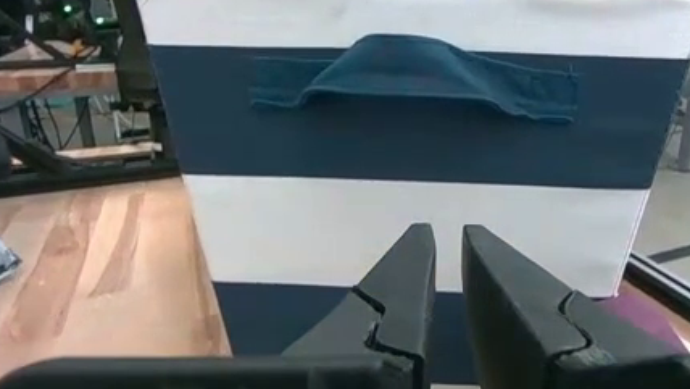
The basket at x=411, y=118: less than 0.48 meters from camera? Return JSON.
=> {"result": true}
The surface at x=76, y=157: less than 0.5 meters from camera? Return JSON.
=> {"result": false}
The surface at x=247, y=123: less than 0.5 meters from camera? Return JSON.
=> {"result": true}
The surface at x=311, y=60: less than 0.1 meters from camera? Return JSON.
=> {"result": false}
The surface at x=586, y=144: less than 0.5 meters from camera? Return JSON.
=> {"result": true}
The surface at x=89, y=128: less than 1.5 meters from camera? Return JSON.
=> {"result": false}
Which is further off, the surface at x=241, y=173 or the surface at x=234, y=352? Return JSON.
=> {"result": "surface at x=234, y=352"}
